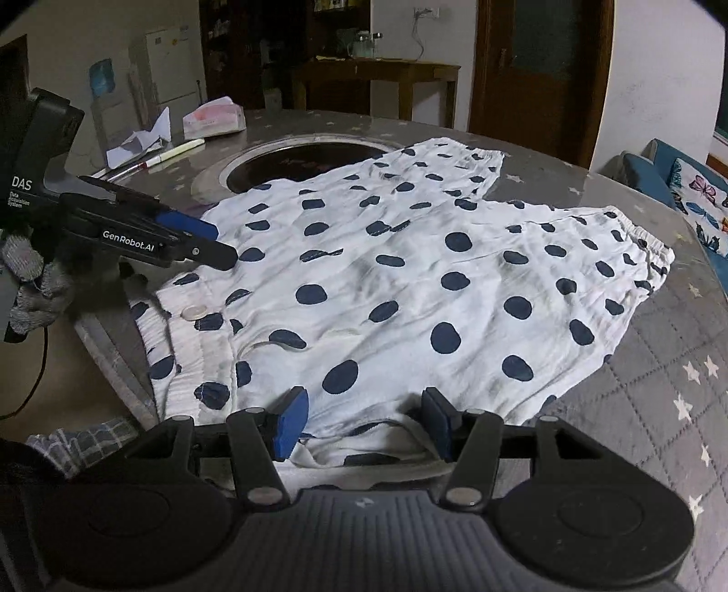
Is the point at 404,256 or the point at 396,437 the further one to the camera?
the point at 404,256

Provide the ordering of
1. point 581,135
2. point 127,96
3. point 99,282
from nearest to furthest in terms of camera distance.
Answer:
1. point 99,282
2. point 581,135
3. point 127,96

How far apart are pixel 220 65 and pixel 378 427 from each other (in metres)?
4.26

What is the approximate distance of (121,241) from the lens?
154 mm

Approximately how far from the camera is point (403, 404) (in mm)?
149

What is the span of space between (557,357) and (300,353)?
151mm

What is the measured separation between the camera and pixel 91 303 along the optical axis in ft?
0.76

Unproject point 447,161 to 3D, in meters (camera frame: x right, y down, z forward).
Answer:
(0.115, -0.208, 0.414)

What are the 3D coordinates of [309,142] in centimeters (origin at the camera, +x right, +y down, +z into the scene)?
(-9.1, -29.5, 52.1)

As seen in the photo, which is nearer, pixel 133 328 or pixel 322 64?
pixel 133 328

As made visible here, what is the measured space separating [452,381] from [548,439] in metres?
0.10

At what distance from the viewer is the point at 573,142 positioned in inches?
69.25

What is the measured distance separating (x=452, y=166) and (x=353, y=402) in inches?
14.29

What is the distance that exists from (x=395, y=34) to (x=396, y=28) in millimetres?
52

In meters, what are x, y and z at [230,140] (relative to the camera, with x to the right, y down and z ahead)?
(-0.260, -0.344, 0.566)

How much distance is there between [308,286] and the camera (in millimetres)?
224

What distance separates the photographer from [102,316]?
22.0 centimetres

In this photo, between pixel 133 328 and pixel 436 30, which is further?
pixel 436 30

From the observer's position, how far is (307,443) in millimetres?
133

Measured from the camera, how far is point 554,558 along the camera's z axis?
36 millimetres

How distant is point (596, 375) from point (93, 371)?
1.132 feet

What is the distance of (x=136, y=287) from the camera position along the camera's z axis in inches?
9.26

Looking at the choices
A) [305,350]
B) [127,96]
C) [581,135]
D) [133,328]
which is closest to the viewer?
[305,350]
